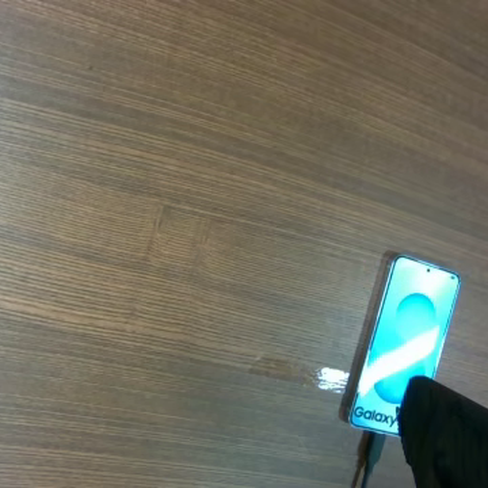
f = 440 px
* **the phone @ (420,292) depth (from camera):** 36.6 centimeters.
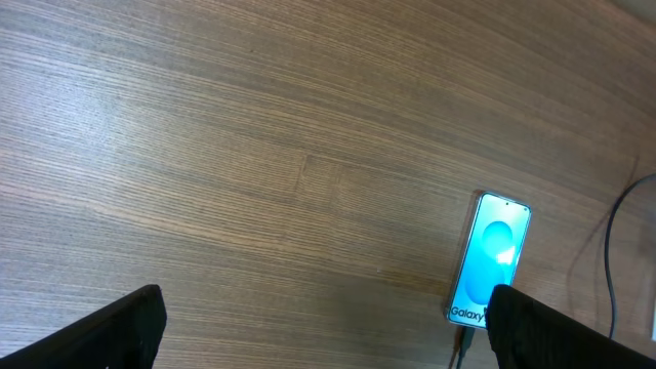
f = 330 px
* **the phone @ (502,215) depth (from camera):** 36.7 centimeters.
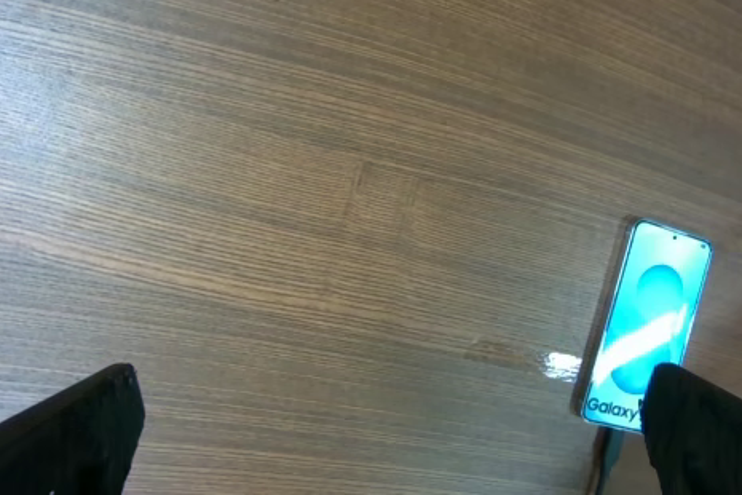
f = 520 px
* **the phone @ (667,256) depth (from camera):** 36.7 centimeters.
